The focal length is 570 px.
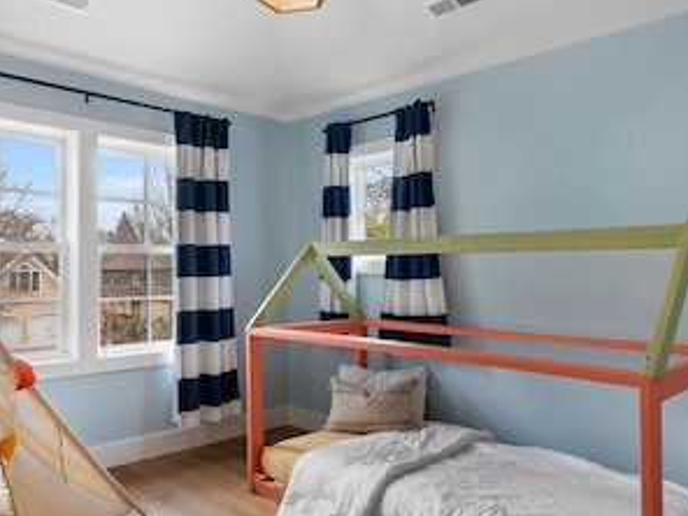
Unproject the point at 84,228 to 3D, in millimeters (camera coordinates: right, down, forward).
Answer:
(-1531, -166, 3219)

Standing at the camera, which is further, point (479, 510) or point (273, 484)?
point (273, 484)

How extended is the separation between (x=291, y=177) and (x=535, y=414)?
2316mm

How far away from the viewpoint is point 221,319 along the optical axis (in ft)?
12.0

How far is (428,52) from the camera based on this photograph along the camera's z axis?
3.32 m

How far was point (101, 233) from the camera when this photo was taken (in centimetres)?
336

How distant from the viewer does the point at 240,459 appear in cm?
347

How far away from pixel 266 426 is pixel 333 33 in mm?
2695

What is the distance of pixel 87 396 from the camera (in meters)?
3.17

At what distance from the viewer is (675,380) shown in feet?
6.13

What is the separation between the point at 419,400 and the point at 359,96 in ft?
6.59

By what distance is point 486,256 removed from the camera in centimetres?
330

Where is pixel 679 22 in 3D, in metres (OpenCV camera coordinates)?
(1.46, -1.04, 2.73)

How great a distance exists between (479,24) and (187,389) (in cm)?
264

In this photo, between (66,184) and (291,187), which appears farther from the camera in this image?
(291,187)

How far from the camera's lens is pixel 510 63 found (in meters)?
3.21

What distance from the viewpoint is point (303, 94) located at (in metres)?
3.96

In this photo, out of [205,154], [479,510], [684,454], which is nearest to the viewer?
[479,510]

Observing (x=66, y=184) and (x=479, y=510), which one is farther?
(x=66, y=184)

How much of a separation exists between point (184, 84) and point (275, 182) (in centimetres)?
98

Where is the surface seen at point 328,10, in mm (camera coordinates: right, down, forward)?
(-111, -1359, 3212)

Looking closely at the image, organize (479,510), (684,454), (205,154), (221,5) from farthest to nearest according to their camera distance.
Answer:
(205,154) > (221,5) > (684,454) > (479,510)

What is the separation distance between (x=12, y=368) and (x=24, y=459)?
401 mm
